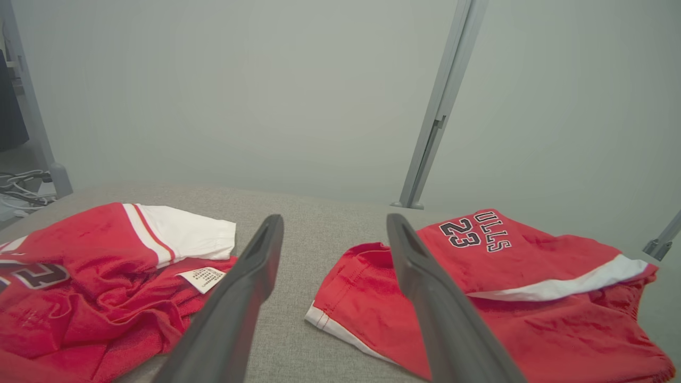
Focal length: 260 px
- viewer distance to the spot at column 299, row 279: 10.3 inches
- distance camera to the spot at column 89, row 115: 23.4 inches
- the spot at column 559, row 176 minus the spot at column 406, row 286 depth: 27.4 inches
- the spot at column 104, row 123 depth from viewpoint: 23.9 inches
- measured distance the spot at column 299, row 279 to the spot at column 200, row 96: 21.1 inches
